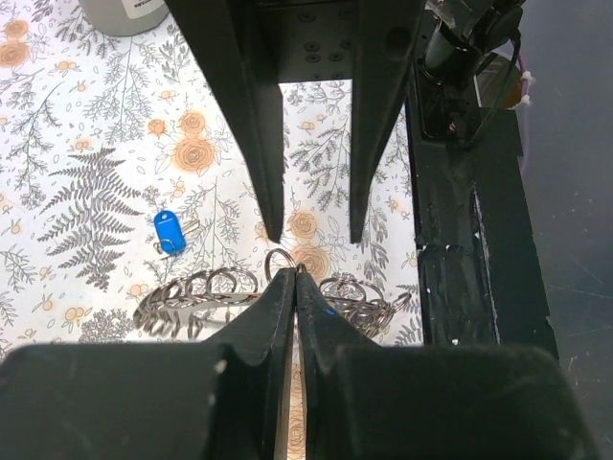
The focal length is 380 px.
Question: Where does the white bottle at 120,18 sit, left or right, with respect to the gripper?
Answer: left

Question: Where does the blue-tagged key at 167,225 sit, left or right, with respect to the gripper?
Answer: left

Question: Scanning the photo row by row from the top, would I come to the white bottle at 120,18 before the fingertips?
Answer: yes

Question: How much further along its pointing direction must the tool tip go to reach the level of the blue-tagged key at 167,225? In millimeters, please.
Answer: 159 millimeters

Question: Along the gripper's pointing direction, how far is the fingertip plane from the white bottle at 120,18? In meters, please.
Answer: 0.388 meters

